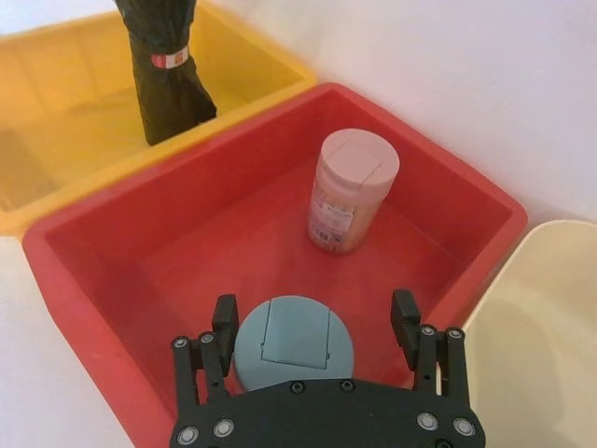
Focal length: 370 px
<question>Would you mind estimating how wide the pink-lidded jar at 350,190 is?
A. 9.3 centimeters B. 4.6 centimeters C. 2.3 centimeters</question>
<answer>B. 4.6 centimeters</answer>
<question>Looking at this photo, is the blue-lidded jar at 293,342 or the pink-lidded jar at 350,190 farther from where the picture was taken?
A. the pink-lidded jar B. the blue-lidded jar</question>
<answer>A. the pink-lidded jar</answer>
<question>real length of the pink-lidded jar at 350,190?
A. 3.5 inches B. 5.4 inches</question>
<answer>A. 3.5 inches</answer>
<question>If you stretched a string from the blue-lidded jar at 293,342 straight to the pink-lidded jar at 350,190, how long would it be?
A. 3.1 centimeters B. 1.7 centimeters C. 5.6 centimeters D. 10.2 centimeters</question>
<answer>D. 10.2 centimeters</answer>
